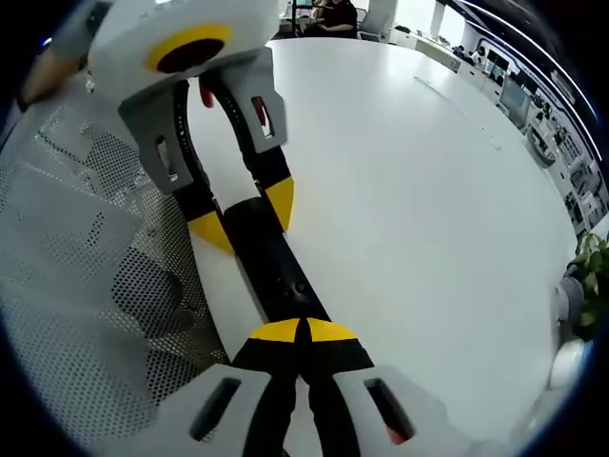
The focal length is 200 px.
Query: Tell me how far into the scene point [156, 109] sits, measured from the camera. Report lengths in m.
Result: 0.069 m
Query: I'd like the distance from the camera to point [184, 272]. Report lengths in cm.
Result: 15.4 cm
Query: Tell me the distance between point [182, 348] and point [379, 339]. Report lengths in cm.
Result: 15.7 cm
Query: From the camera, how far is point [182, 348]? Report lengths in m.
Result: 0.121 m
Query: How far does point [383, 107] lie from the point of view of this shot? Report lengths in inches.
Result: 10.1 in
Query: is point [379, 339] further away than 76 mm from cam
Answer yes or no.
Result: yes
